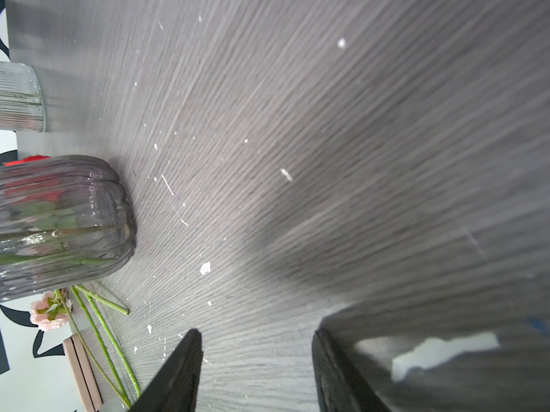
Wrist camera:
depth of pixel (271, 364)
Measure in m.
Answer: The camera sees pixel (271, 364) at a depth of 0.116 metres.
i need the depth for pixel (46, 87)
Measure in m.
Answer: From the lens, pixel (46, 87) is about 0.282 metres away.
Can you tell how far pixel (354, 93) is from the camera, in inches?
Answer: From the lens, pixel (354, 93) is about 2.7 inches away.
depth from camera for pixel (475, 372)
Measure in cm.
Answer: The distance between the lens and pixel (475, 372) is 6.5 centimetres.
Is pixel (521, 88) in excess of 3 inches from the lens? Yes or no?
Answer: No
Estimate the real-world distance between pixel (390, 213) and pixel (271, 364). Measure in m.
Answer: The 3D distance between pixel (390, 213) and pixel (271, 364) comes to 0.094 metres.
